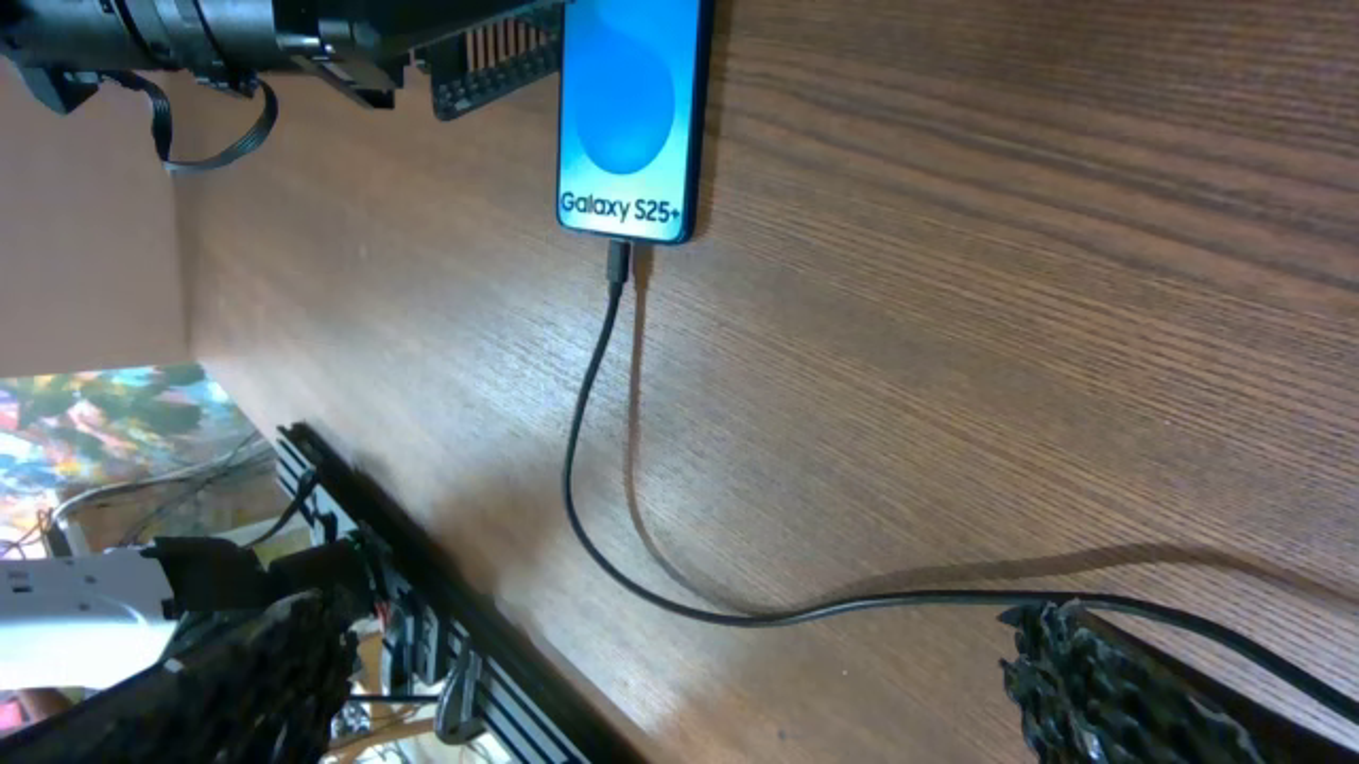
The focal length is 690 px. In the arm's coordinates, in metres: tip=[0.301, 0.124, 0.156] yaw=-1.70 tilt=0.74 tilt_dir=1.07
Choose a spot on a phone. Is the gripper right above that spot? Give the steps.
Phone: pixel (633, 43)
Where the gripper would land: (1015, 421)
Error right in the picture ≈ -0.160 m
Error up in the picture ≈ 0.140 m
Picture right, in the arm's axes = (cos(yaw), sin(yaw)) = (cos(-1.70), sin(-1.70)) = (-0.129, -0.992)
Picture up, in the arm's axes = (-sin(yaw), cos(yaw)) = (0.992, -0.129)
Move = error right · picture right + error up · picture up = -0.160 · (-0.129, -0.992) + 0.140 · (0.992, -0.129) = (0.160, 0.141) m
Target = tip + move = (0.301, 0.124) + (0.160, 0.141) = (0.461, 0.265) m
Length of the move = √(0.160² + 0.141²) = 0.213 m
Lined up (within 0.02 m)? 0.213 ≥ 0.02, so no
